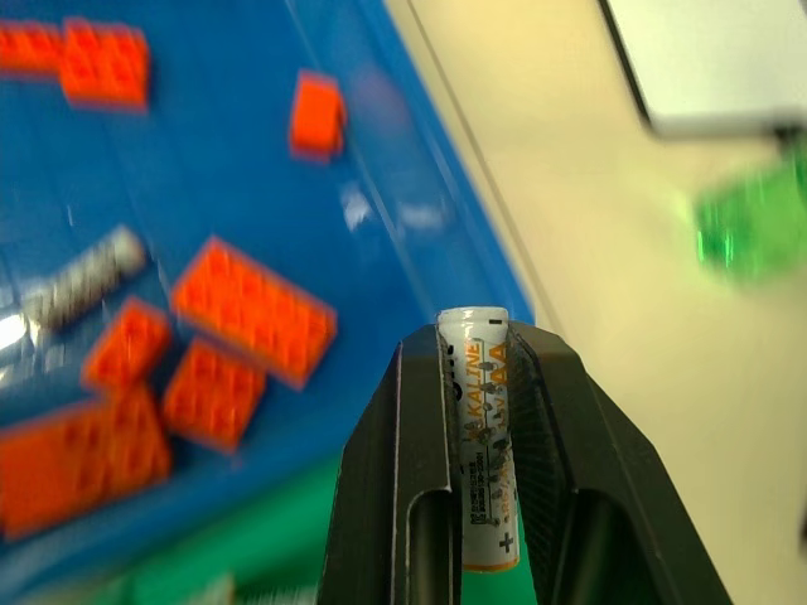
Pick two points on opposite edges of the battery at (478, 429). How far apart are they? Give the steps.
True span ~ 4.7 cm
Edges: (472, 308), (486, 571)
Span in pixels = sqrt((486 - 472)**2 + (571 - 308)**2) = 263 px
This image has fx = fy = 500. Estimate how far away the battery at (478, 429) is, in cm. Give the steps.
Depth = focal length * true span / span in pixels = 500 * 4.7 / 263 = 8.9 cm
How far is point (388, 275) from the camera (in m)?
0.23
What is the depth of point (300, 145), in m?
0.23
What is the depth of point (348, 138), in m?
0.25
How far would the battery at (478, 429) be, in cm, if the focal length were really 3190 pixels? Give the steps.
Depth = focal length * true span / span in pixels = 3190 * 4.7 / 263 = 57.0 cm
